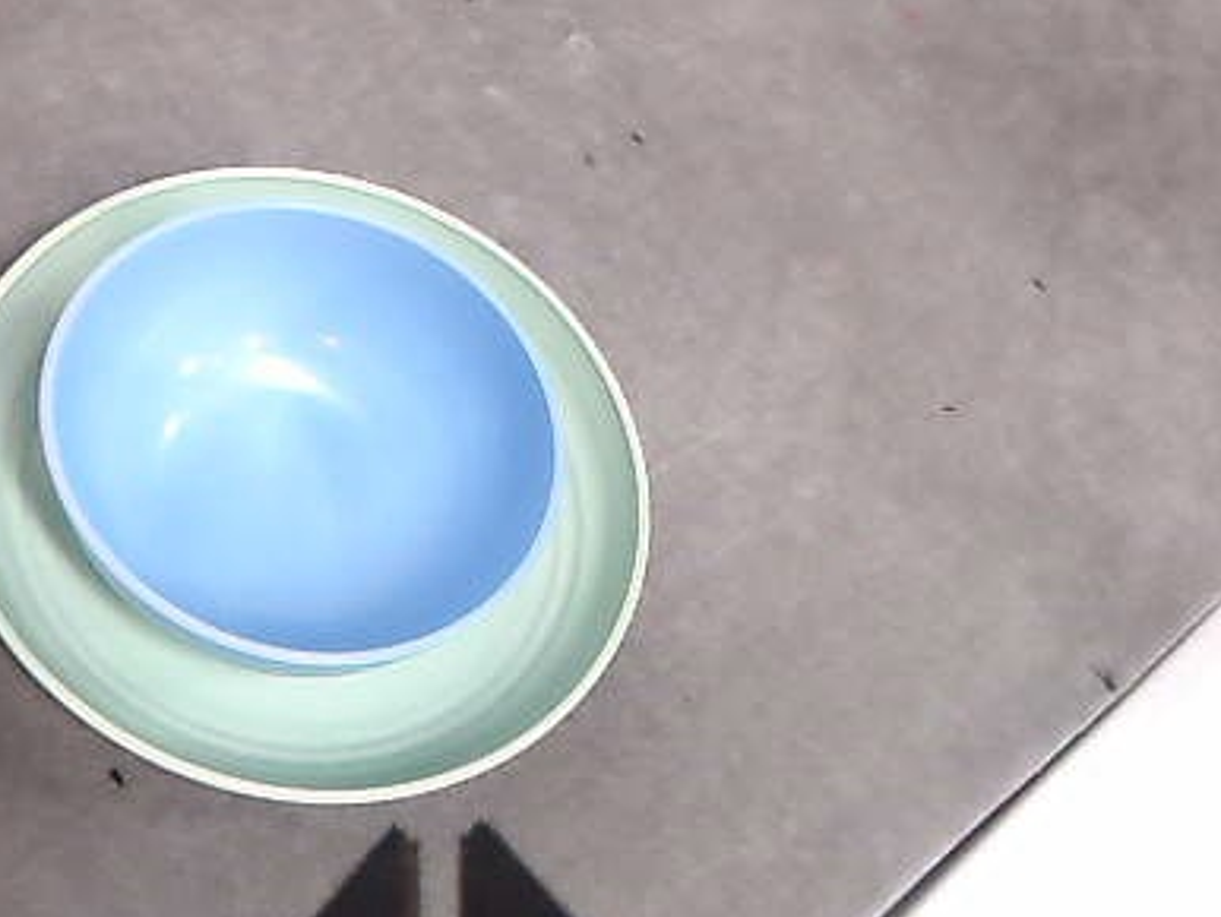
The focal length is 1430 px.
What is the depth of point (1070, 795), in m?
0.456
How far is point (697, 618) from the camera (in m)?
0.447
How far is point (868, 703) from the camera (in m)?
0.449
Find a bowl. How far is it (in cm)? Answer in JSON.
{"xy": [302, 437], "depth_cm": 43.1}
